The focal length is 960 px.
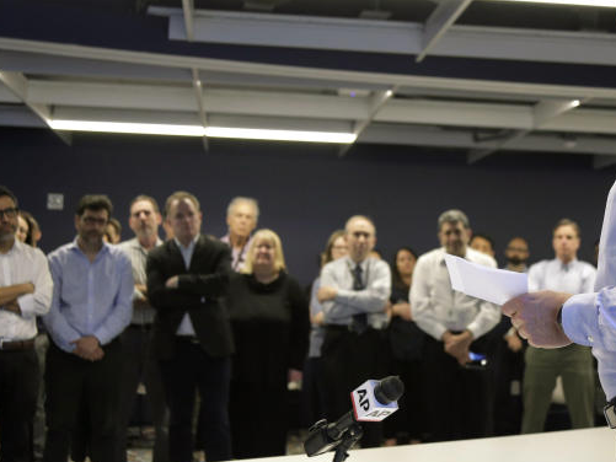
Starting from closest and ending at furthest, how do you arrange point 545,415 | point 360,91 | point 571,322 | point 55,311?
point 571,322
point 55,311
point 545,415
point 360,91

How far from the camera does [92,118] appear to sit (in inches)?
316

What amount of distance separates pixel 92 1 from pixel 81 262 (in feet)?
6.87

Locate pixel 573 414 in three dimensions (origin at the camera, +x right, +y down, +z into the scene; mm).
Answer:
(1568, 1086, 5586)

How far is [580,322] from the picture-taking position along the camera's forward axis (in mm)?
1344

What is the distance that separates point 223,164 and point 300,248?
1.14 metres

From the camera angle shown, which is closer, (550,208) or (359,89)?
(359,89)

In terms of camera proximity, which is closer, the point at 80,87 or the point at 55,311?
the point at 55,311

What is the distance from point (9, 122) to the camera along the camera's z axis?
8.36 meters

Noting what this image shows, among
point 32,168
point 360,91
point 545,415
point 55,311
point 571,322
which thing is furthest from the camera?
point 32,168

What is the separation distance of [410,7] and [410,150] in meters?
4.16

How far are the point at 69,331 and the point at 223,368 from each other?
2.37 feet

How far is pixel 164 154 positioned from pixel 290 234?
4.83 feet

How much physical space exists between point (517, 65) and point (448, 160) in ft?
12.5

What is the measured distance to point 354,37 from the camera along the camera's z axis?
5.88 metres

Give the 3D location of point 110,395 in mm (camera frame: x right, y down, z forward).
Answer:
(-879, 731, 4372)

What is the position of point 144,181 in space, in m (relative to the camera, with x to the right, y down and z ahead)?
(-1.59, -0.49, 9.45)

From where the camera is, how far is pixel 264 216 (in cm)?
958

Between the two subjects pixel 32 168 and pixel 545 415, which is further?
pixel 32 168

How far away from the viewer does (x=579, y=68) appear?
6288 millimetres

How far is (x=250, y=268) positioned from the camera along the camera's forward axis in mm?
5361

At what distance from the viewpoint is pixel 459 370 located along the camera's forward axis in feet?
18.3

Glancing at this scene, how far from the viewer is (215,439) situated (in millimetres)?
4476
